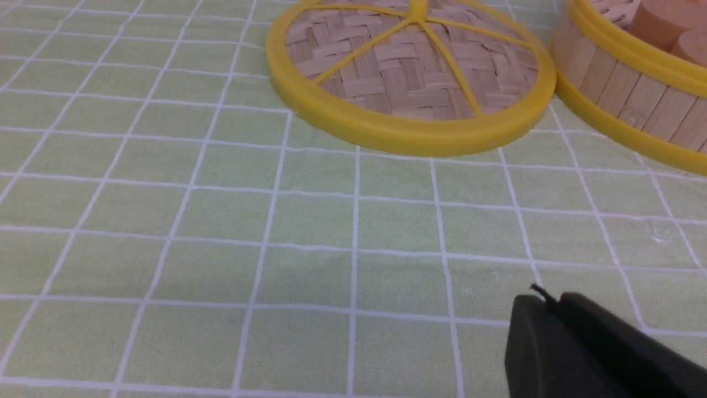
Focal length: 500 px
Taking depth into account, the point at (477, 352) and the lid seen at (411, 83) are 19 cm apart.
For the point at (477, 352) versus the lid seen at (411, 83), closer to the camera is the point at (477, 352).
In this image, the depth of the point at (61, 168) is roughly 28 cm.
The distance between the lens and the point at (438, 257) is 26 cm.
Along the camera's viewing axis, the point at (47, 276) is 23 cm out.
The picture puts the point at (43, 282) at a depth of 23 cm.
